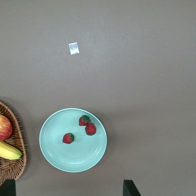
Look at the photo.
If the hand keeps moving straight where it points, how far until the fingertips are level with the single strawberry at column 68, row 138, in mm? That'd be 363 millimetres.
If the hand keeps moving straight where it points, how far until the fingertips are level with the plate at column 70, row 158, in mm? That'd be 393 millimetres.
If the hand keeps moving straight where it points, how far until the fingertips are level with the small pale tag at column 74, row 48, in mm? That'd be 362 millimetres.
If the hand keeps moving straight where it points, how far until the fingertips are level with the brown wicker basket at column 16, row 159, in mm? That'd be 390 millimetres.
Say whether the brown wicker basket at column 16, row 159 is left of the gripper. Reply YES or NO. YES
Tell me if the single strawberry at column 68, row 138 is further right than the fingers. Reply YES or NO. NO
